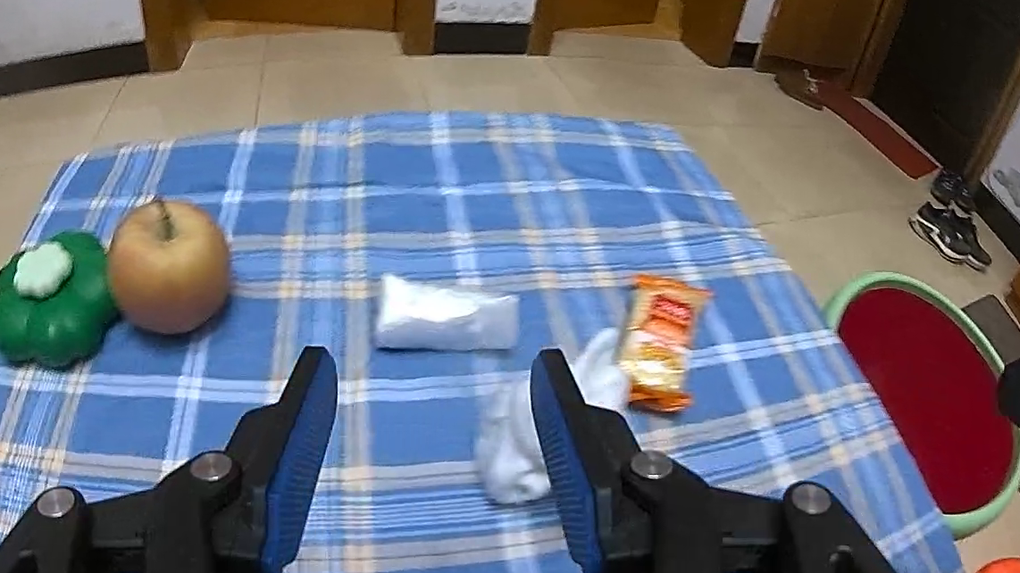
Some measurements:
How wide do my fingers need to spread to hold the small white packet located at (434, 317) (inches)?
Approximately 1.3 in.
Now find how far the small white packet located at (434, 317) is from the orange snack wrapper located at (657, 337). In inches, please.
Approximately 4.7 in.
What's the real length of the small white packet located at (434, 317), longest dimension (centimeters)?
It measures roughly 7.0 cm.
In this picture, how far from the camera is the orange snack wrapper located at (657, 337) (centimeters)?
26.9 cm.
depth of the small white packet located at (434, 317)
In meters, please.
Around 0.267 m.
